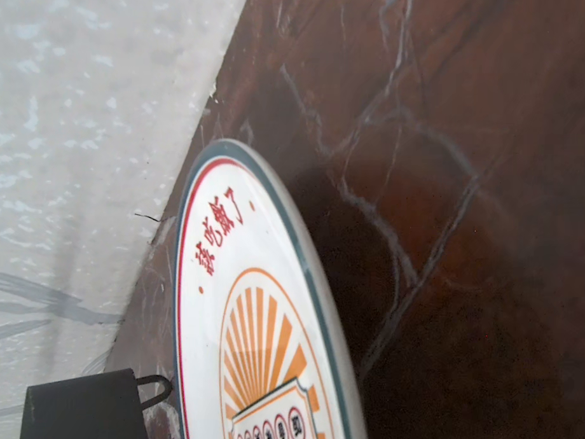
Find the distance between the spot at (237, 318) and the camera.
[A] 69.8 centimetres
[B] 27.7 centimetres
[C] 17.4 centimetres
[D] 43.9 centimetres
[C] 17.4 centimetres
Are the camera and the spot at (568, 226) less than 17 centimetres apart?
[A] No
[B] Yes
[B] Yes
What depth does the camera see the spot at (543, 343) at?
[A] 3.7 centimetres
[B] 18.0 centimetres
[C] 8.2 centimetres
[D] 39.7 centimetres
[C] 8.2 centimetres
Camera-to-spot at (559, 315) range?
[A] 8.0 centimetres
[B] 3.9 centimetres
[A] 8.0 centimetres
